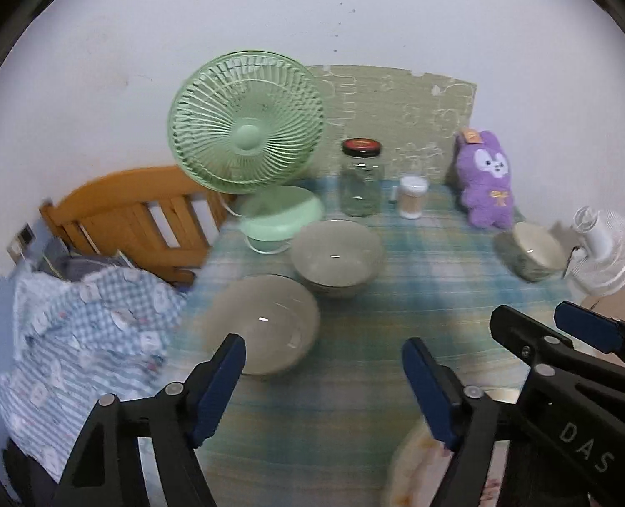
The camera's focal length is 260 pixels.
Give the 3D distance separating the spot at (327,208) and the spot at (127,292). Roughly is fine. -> 67 centimeters
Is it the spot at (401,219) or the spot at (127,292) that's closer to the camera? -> the spot at (401,219)
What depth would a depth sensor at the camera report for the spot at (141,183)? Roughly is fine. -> 57 centimeters
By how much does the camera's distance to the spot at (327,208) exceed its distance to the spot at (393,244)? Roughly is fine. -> 9 centimeters
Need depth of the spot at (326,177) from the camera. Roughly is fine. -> 58 centimeters
